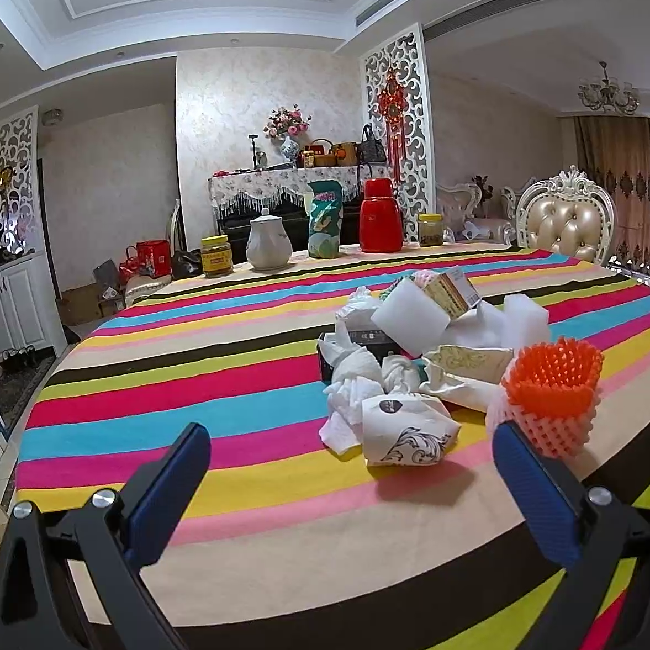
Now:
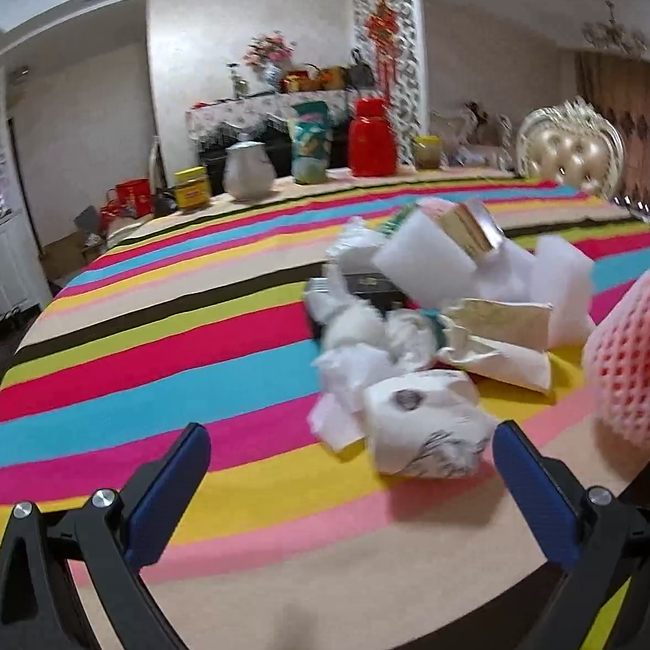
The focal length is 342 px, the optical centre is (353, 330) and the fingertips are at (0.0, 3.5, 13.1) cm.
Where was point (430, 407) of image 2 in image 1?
[406, 412]
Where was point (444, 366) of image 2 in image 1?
[423, 394]
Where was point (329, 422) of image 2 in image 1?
[335, 433]
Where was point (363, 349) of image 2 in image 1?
[362, 380]
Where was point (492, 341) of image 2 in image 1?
[462, 377]
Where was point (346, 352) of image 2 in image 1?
[349, 383]
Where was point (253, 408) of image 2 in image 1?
[274, 426]
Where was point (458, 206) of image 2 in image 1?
[442, 276]
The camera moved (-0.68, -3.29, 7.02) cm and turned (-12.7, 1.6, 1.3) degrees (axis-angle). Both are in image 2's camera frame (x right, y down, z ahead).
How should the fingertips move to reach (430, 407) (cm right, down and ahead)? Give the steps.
In image 1: (406, 412)
Lens distortion: small
With the camera's turn undone = (406, 412) rotated by (12.7, -1.6, -1.3) degrees = (396, 333)
Shift in y = 333 - 407 = -74 px
Pixels from centre = 333 - 330 = 3 px
Depth = (focal length * move down - pixels from centre * move ahead) / shift = (342 * (-3.29) - 3 * 7.02) / (-74) = (-1125.18 - 21.06) / (-74) = -1146.24 / (-74) = 15.5 cm
Right of the camera ≈ 3.6 cm
Down from the camera ≈ 3.7 cm
Offset = (right, down, depth) - fingertips = (3.6, 3.7, 15.5) - (0.0, 3.5, 13.1) = (3.6, 0.2, 2.4) cm
Between the fingers? no
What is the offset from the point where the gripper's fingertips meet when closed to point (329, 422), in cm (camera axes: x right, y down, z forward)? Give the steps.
In image 1: (335, 433)
Lens distortion: small
With the camera's turn undone = (335, 433) rotated by (12.7, -1.6, -1.3) degrees = (328, 355)
Shift in y = 355 - 422 = -67 px
Pixels from centre = 355 - 330 = 25 px
Depth = (focal length * move down - pixels from centre * move ahead) / shift = (342 * (-3.29) - 25 * 7.02) / (-67) = (-1125.18 - 175.5) / (-67) = -1300.68 / (-67) = 19.4 cm
Right of the camera = (x - centre x) * depth / focal length = (329 - 353) * 19.4 / 342 = -1.4 cm
Down from the camera = (y - centre y) * depth / focal length = (422 - 330) * 19.4 / 342 = 5.2 cm
Offset = (right, down, depth) - fingertips = (-1.4, 5.2, 19.4) - (0.0, 3.5, 13.1) = (-1.4, 1.7, 6.3) cm
Between the fingers? no
